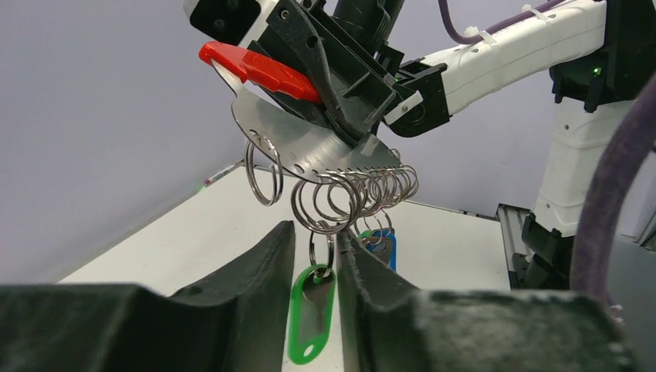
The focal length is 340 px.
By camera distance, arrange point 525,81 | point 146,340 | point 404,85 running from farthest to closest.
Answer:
point 525,81 → point 404,85 → point 146,340

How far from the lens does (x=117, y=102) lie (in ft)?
1.994

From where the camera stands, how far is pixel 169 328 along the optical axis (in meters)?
0.039

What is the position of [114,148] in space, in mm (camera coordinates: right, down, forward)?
(-400, -79, 628)

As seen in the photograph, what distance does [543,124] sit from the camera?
724 millimetres

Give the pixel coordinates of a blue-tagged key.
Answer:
[393,253]

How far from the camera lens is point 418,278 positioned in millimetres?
590

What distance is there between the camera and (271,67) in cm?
16.8

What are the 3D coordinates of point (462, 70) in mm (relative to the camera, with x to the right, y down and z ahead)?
(134, -117, 328)

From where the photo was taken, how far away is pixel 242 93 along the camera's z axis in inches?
4.94

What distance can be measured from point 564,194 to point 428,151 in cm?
40.5

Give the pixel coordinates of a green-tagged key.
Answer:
(311, 314)

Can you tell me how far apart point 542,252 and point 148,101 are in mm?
762

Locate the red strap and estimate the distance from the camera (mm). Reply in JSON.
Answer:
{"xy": [259, 69], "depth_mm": 151}

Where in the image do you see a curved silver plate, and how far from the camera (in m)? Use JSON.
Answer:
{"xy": [293, 139], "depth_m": 0.129}

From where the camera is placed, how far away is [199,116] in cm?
82.3

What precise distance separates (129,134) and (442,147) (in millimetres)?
694

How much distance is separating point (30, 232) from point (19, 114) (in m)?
0.185

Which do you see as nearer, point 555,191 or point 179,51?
point 555,191

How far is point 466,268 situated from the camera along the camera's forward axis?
0.623 metres

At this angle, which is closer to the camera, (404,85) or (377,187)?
(377,187)
